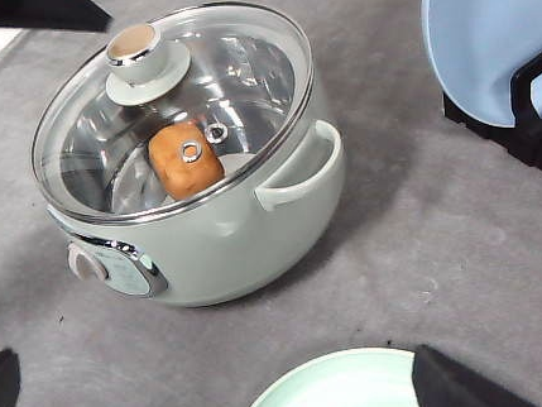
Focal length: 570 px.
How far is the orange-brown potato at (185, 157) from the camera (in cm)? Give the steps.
Actual size ≈ 5.1 cm
Edge pixels: (156, 174), (209, 143)
Apparent size = √((209 - 156)² + (174 - 143)²) = 61 px
Depth = focal length × actual size / apparent size = 570 × 5.1 / 61 = 47.7 cm
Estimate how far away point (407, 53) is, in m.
0.591
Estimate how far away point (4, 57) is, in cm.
91.8
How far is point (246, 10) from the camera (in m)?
0.490
